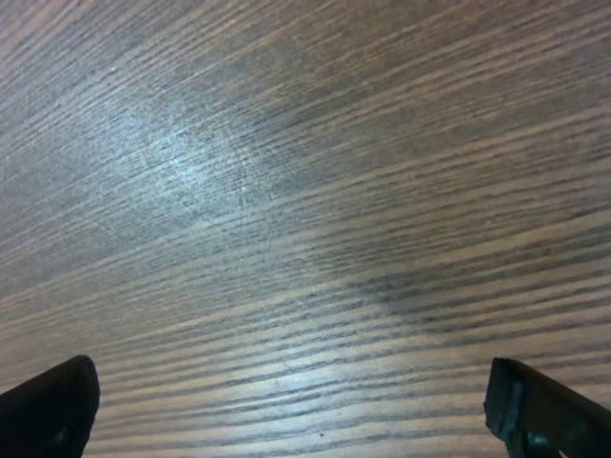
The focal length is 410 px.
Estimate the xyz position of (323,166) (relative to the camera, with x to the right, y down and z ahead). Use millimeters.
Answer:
(6, -19, 127)

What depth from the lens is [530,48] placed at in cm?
10.0

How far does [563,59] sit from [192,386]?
0.563ft

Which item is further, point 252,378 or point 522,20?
point 252,378

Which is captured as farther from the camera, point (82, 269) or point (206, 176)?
point (82, 269)

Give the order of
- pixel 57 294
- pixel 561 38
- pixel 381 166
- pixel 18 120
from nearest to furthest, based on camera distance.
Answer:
1. pixel 561 38
2. pixel 381 166
3. pixel 18 120
4. pixel 57 294

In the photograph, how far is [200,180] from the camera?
0.473 feet

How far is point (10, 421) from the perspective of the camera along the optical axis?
0.066 meters

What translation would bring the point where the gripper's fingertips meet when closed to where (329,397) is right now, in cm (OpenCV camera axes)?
(1.0, 2.7, 5.6)

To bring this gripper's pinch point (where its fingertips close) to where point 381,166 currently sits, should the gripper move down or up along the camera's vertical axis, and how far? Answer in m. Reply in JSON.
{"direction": "up", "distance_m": 0.053}

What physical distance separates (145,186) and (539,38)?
0.431 ft

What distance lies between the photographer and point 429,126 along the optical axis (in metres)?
0.113

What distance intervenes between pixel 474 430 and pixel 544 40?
0.382 feet

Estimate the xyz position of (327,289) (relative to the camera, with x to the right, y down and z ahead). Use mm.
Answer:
(7, 20, 138)

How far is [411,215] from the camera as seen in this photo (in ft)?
0.399

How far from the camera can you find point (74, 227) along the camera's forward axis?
0.173 metres

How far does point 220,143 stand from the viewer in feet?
0.450

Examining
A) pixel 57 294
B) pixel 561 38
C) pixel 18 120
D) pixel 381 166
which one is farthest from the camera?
pixel 57 294

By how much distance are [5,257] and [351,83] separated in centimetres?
18.6

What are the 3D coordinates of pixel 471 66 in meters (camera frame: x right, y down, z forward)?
(0.042, -0.042, 0.106)

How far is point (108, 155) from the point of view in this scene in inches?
6.13

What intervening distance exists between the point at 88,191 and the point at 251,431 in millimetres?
119

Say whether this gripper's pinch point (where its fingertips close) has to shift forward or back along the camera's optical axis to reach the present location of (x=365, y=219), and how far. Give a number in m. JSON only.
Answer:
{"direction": "forward", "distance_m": 0.032}

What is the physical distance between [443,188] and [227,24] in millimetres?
81

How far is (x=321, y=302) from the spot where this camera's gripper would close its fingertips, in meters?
0.047

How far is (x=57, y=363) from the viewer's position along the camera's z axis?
0.673 ft

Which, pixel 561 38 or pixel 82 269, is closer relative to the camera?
pixel 561 38
